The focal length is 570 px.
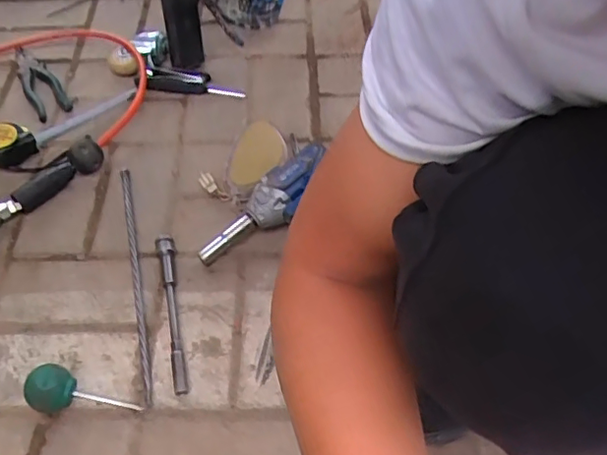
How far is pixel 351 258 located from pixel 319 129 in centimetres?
50.9

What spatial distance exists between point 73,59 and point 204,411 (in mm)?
640

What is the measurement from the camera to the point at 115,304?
650mm

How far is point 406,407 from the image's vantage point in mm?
330

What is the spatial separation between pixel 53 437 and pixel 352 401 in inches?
15.03

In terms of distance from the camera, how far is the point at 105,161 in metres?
0.78

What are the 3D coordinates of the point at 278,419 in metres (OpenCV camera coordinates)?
(-0.026, 0.194, 0.574)

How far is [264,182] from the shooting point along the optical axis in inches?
27.11

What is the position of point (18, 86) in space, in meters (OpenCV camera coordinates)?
(-0.448, -0.221, 0.854)

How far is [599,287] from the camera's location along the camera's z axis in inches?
8.12

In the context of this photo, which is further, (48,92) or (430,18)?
(48,92)

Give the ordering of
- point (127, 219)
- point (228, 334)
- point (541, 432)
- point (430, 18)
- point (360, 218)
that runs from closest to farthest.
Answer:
point (541, 432)
point (430, 18)
point (360, 218)
point (228, 334)
point (127, 219)

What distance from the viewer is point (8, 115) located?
0.78 meters

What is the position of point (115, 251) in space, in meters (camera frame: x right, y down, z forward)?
(-0.235, 0.030, 0.691)

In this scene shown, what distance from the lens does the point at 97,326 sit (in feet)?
2.08

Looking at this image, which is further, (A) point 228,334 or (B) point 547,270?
(A) point 228,334

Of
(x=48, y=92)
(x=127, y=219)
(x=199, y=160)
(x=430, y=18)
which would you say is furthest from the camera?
(x=48, y=92)

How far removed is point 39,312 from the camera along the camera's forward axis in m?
0.64

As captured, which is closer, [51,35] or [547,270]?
[547,270]

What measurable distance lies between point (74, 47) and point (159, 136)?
26.6cm

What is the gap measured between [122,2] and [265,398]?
31.58 inches

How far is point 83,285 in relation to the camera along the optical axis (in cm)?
65.9

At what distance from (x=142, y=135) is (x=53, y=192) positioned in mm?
159
